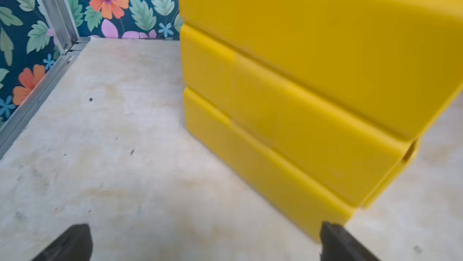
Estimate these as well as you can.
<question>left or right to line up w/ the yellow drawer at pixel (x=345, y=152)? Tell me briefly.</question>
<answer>right</answer>
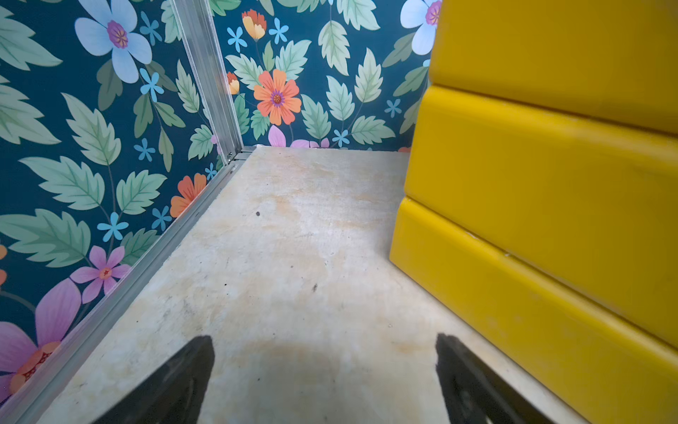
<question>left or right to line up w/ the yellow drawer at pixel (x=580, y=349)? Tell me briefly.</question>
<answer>right</answer>
